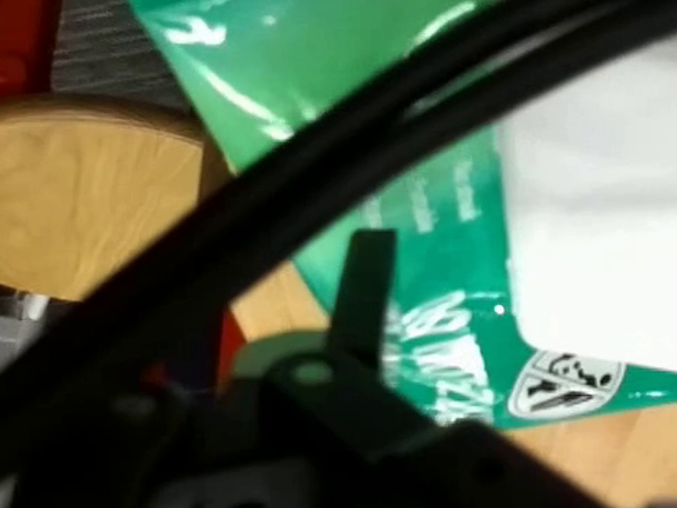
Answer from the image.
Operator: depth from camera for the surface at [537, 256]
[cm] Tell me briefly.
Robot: Close to 16.2 centimeters.
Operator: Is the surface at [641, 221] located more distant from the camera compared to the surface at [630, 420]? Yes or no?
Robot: No
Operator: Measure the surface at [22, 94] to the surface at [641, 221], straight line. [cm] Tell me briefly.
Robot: Looks like 70.6 centimeters.
